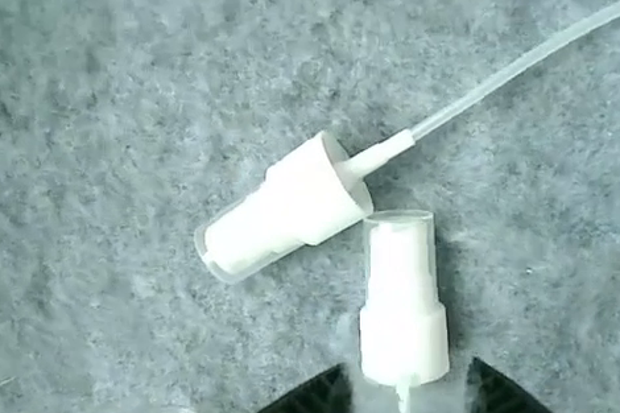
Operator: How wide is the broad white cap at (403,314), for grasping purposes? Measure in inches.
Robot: 0.7
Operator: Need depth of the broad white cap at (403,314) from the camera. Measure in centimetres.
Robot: 14.5
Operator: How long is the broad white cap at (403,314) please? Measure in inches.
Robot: 1.7
